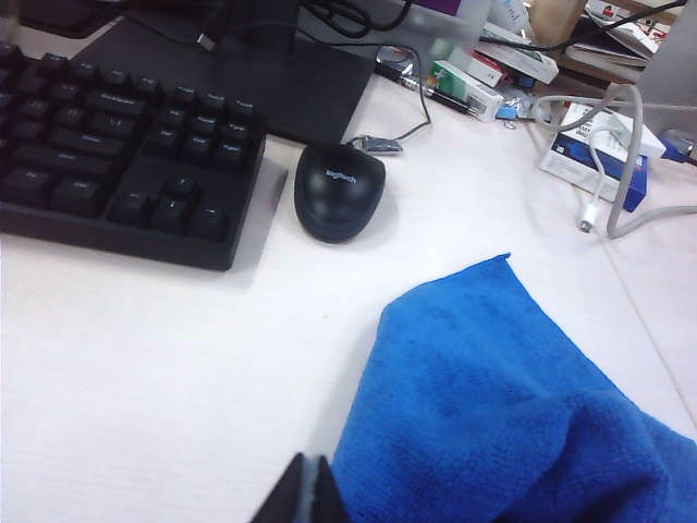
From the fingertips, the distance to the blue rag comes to 10.8 centimetres.
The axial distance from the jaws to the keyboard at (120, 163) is 20.7 centimetres.
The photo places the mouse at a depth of 32.0 centimetres.
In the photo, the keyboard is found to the left of the gripper.
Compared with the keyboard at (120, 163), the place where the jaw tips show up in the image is lower.
